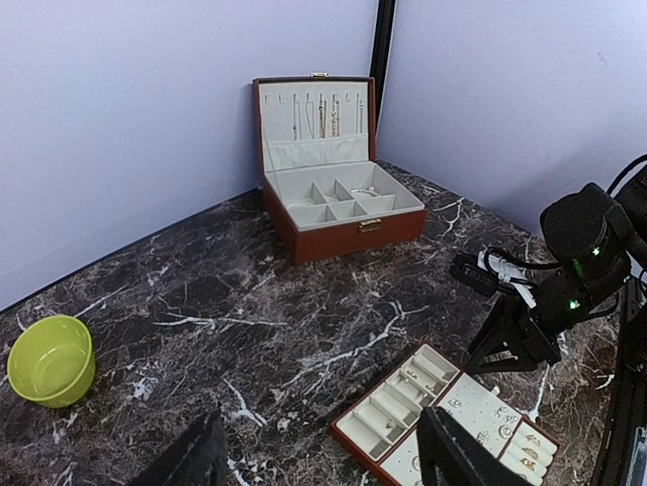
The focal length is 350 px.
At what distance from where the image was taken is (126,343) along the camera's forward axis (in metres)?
0.368

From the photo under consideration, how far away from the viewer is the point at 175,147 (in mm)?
518

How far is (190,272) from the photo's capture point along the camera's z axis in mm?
475

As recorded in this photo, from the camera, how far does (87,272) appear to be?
0.451 m

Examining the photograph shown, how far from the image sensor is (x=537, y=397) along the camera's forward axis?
34.0cm

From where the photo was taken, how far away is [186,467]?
61 millimetres

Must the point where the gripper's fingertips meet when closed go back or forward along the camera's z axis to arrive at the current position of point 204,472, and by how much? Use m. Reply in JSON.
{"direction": "back", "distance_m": 0.030}

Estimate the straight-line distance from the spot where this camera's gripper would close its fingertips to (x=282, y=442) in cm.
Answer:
25.1

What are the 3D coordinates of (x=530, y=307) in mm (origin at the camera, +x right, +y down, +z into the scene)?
(210, 61, 291)

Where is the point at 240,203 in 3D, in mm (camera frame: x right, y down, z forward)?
(-139, -77, 630)

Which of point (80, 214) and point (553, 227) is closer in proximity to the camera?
point (553, 227)

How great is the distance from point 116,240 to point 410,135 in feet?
2.337

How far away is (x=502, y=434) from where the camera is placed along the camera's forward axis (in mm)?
284

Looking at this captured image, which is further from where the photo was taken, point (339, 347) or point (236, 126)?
point (236, 126)

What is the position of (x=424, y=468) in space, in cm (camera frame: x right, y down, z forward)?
(3.0, 6.1, 7.9)

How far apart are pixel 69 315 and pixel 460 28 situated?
0.900m

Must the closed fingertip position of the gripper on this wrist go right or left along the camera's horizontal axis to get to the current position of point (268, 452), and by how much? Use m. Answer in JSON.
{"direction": "left", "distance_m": 0.047}

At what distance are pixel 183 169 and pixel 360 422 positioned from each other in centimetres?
47.1

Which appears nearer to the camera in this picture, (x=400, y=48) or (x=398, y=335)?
(x=398, y=335)

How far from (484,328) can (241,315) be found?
294mm

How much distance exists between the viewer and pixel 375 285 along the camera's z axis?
48.7 cm

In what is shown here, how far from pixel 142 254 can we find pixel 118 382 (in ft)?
0.738

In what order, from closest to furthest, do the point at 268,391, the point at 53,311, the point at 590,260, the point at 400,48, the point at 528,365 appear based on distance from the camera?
the point at 590,260 < the point at 528,365 < the point at 268,391 < the point at 53,311 < the point at 400,48

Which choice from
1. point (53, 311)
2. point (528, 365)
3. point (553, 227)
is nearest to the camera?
point (553, 227)

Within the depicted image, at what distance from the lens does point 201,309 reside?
0.426 metres

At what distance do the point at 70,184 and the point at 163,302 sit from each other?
223 millimetres

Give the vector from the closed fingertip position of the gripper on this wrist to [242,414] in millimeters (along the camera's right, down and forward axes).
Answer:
(-77, 118, 227)
